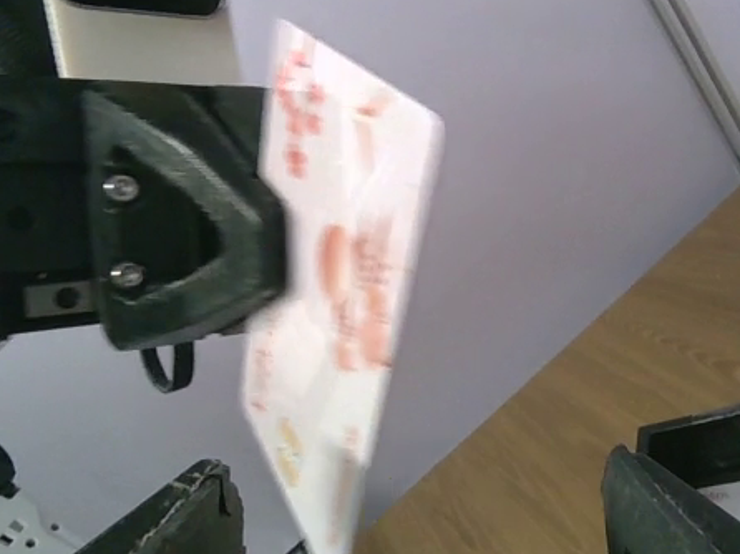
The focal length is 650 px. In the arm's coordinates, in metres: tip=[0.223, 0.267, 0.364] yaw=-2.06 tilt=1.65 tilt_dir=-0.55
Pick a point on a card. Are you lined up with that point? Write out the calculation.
Card: pixel (349, 151)
Spot straight below the gripper: (424, 492)
Gap right in the picture ≈ 0.018 m (measured in the arm's xy plane; from this camera angle, the point appears left of the landing spot)
Gap up in the picture ≈ 0.017 m
Picture right, in the arm's axes = (cos(yaw), sin(yaw)) = (cos(-2.06), sin(-2.06)) = (-0.470, -0.883)
Picture up, in the arm's axes = (-sin(yaw), cos(yaw)) = (0.883, -0.470)
Move = gap right × picture right + gap up × picture up = 0.018 × (-0.470, -0.883) + 0.017 × (0.883, -0.470) = (0.007, -0.024) m
Goal = tip + move = (0.223, 0.267) + (0.007, -0.024) = (0.230, 0.243) m
Distance to move = √(0.007² + (-0.024)²) = 0.025 m
Lined up (within 0.02 m)? 0.025 ≥ 0.02, so no
